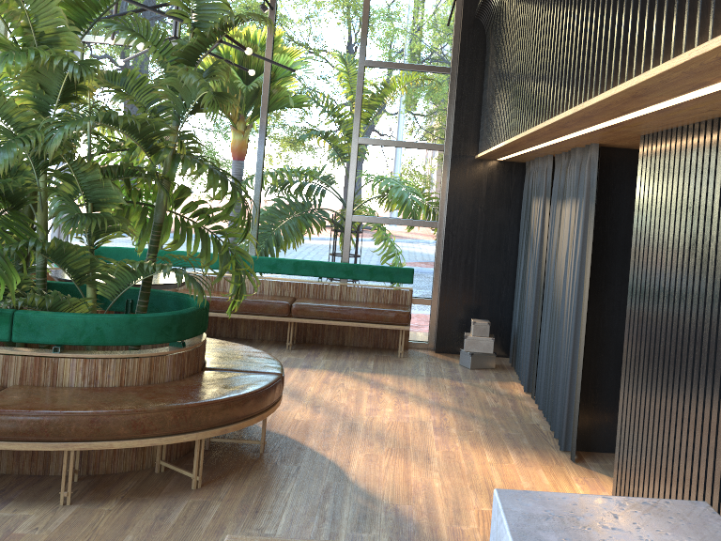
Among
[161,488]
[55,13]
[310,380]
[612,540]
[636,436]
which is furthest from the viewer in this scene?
[310,380]

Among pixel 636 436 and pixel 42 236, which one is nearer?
pixel 636 436

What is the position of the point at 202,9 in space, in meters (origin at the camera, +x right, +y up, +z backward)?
(-0.98, 1.62, -5.17)

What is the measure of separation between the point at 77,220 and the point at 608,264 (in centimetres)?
325

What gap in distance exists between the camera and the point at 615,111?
3364 mm

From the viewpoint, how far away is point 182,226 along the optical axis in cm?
583

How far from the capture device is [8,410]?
4119 mm

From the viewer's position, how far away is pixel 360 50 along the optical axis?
8.57 m

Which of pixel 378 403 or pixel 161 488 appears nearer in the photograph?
pixel 161 488

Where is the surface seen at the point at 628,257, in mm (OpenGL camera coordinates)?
(1775, 78, -5407)

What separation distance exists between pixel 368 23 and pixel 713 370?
20.7ft

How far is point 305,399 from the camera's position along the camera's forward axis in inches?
255

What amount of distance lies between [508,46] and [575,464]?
3.23 m

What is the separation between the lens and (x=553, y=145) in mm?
5617

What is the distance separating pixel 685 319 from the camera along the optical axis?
3.52 meters

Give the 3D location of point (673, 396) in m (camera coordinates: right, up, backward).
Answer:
(1.38, -0.56, -3.63)

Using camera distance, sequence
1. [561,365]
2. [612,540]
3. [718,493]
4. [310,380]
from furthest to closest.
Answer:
1. [310,380]
2. [561,365]
3. [718,493]
4. [612,540]

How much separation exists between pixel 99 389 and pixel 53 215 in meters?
0.94

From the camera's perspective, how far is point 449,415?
20.5 feet

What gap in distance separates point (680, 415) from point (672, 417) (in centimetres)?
10

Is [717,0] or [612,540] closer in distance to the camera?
[612,540]

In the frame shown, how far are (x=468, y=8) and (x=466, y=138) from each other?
134 centimetres

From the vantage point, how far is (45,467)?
4643 mm
